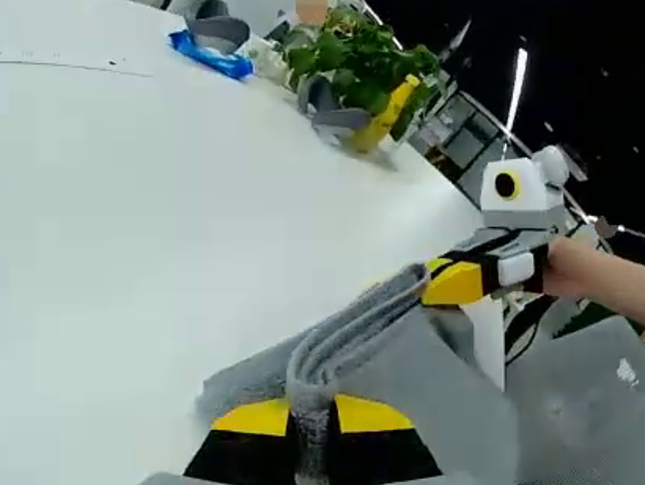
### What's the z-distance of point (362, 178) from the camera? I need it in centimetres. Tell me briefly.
About 55.7 centimeters from the camera.

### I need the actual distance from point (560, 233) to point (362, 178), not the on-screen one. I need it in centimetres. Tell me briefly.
Around 35.9 centimeters, point to point.

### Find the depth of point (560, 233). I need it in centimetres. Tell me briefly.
Somewhere near 24.6 centimeters.

